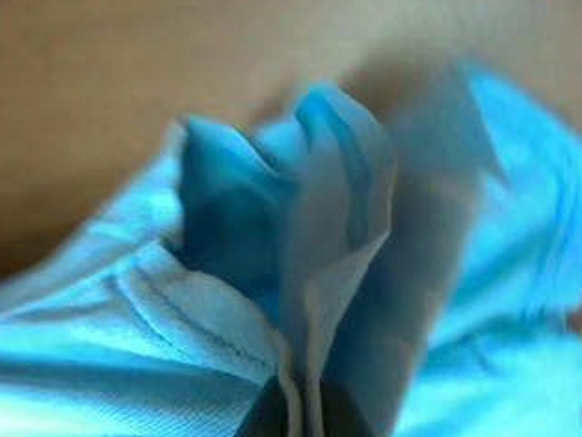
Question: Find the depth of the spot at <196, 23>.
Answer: 295 millimeters.

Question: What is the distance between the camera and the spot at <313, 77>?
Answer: 289 millimeters.

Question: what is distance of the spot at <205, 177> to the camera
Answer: 301 millimeters.

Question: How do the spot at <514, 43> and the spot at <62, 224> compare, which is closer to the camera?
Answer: The spot at <514, 43>.

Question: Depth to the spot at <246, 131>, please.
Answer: 301 millimeters.

